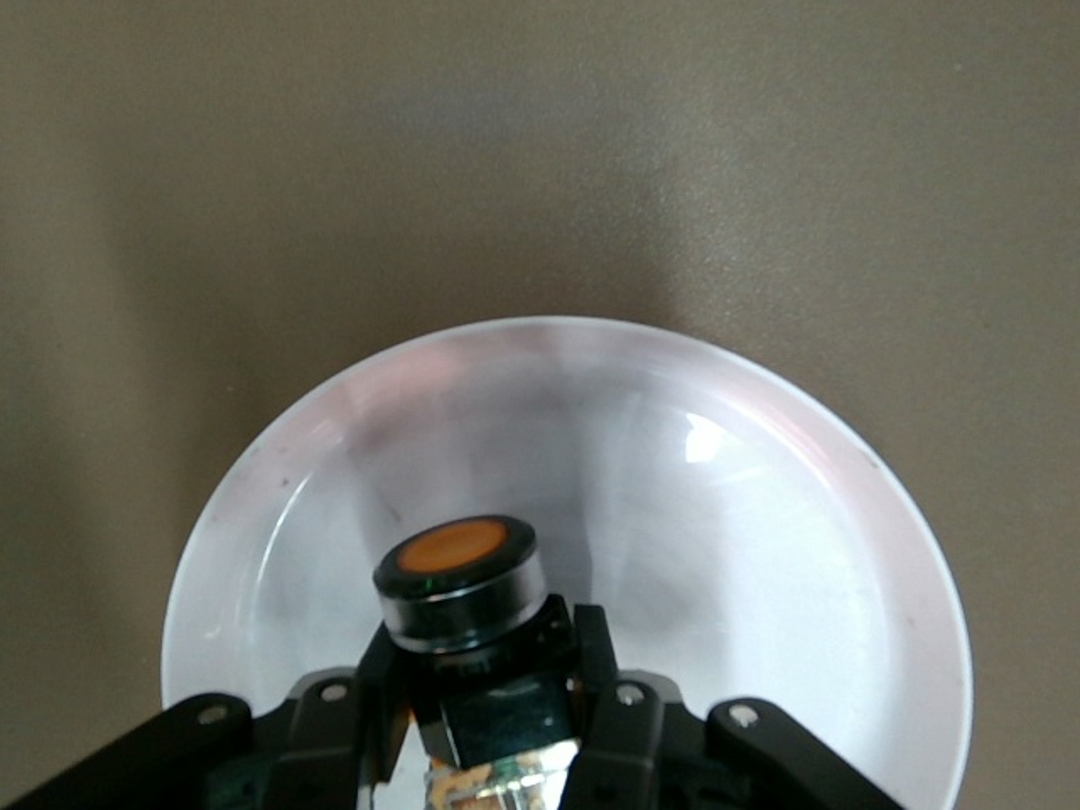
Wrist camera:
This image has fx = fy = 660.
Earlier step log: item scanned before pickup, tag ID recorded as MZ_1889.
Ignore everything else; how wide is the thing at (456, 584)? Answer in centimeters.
3.3 cm

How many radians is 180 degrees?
180 degrees is pi radians, about 3.1416.

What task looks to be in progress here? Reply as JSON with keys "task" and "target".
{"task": "holding an object over a dish, likely to place it or lift it away", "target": "white round dish"}

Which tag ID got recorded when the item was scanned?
The recorded tag ID was MZ_1889.

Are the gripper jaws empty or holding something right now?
The jaws are closed on an object, so they're holding something.

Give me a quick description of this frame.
A black two-jaw gripper holds a dark object with a round orange-centred top over a white round dish on a brownish surface.

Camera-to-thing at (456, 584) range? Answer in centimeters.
12.7 cm

